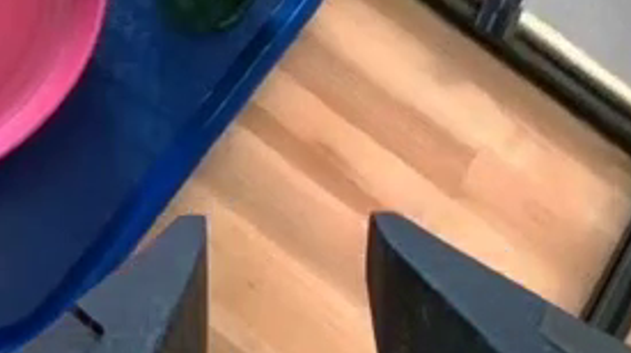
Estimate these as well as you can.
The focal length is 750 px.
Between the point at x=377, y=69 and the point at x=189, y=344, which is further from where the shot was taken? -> The point at x=377, y=69
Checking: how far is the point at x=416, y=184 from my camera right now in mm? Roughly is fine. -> 460 millimeters
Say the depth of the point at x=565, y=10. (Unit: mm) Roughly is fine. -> 1547 millimeters
